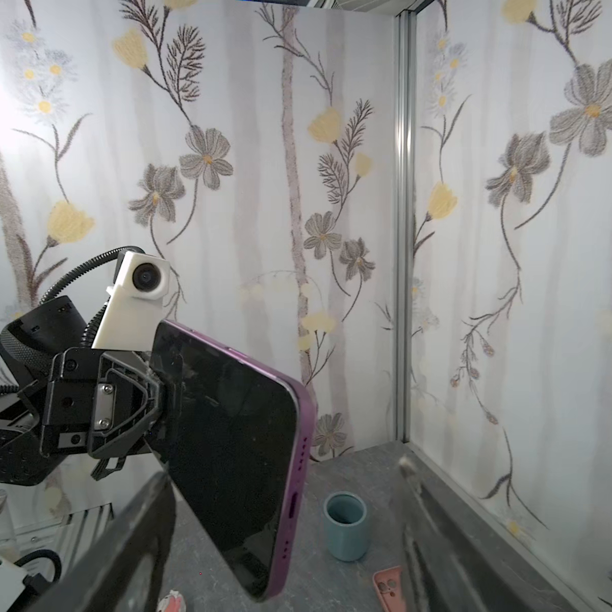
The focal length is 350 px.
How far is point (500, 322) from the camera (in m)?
0.64
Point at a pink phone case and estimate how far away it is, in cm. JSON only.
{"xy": [391, 587], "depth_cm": 55.3}
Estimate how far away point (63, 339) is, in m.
0.30
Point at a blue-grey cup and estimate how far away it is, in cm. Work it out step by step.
Pixel: (345, 524)
Endpoints: (325, 529), (369, 524)
Span in pixels = √((369 - 325)² + (529 - 524)²) = 44 px
Physical span ≈ 7.7 cm
Distance from the camera = focal length · physical span / span in pixels = 350 · 7.7 / 44 = 61.2 cm
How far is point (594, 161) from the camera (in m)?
0.47
